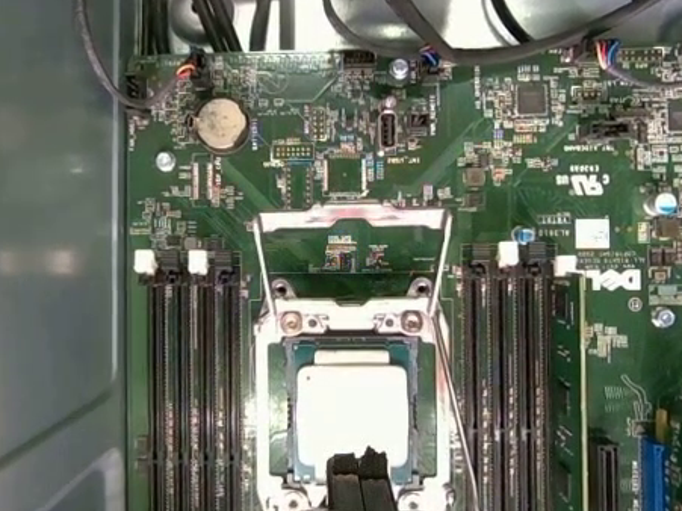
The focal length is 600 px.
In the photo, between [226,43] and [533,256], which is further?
[226,43]

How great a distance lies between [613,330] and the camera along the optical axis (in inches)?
9.41

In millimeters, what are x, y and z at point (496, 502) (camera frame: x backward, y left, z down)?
(-239, -60, 96)

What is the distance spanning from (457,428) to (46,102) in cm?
18.8

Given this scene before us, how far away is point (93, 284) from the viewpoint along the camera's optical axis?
21.4 cm

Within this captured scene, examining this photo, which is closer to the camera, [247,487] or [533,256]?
[533,256]

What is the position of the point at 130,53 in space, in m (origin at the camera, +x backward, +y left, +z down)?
(-0.243, 0.088, -0.085)

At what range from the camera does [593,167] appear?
0.780 feet

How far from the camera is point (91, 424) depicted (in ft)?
0.69

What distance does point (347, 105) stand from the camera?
23.7 cm

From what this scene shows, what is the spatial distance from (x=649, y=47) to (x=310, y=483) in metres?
0.22

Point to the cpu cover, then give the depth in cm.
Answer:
(280,354), 23.7 cm

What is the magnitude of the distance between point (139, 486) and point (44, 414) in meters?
0.08

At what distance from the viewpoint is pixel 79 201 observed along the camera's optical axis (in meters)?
0.20

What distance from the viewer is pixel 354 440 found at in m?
0.23

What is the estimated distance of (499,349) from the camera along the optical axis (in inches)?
9.30

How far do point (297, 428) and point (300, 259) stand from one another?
65mm
